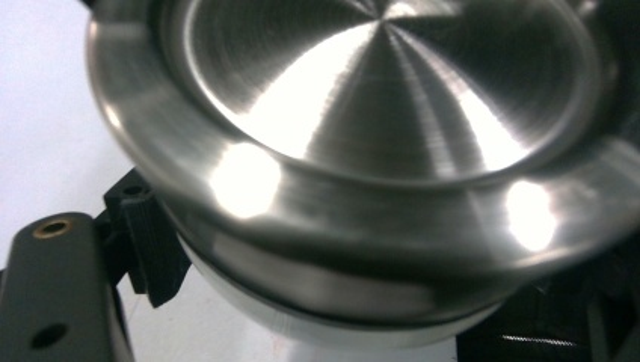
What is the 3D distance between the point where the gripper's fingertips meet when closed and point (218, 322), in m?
0.147

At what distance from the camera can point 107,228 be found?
0.079 metres

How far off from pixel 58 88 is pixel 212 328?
25.6 centimetres

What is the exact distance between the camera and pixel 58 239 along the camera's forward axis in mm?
68

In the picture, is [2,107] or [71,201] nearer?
[71,201]

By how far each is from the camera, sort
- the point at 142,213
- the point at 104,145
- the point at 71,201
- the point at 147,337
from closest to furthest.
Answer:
the point at 142,213, the point at 147,337, the point at 71,201, the point at 104,145

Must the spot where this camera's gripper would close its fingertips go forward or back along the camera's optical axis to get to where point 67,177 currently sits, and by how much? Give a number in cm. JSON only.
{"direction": "forward", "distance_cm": 13.5}

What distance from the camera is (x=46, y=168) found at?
245 mm

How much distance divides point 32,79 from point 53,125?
0.215 feet

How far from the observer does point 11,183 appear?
23.5 centimetres

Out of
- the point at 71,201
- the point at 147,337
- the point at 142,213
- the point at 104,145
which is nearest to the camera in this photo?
the point at 142,213

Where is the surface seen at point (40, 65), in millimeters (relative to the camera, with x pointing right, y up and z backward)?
(-260, 107, -302)

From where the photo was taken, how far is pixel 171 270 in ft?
0.280

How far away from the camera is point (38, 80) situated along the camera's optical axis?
0.291 metres

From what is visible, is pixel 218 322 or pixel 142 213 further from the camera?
pixel 218 322

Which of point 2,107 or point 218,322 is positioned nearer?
point 218,322

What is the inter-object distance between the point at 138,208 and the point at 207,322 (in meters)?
0.151

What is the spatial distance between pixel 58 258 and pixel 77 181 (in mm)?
221

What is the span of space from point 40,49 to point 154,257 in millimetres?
359

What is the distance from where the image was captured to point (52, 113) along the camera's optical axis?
0.273 metres

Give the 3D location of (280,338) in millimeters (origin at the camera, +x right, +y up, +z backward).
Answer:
(-25, -96, -200)

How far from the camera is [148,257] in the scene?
8.0 cm

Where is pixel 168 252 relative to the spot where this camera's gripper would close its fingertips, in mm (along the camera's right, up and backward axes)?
(-44, -23, 24)

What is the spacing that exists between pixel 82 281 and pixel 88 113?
278 millimetres

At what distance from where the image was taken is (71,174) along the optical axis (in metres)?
0.244

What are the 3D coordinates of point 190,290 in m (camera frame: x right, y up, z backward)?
(-0.083, -0.070, -0.209)

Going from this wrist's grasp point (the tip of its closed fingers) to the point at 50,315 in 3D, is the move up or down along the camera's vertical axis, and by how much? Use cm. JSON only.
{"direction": "down", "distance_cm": 2.6}
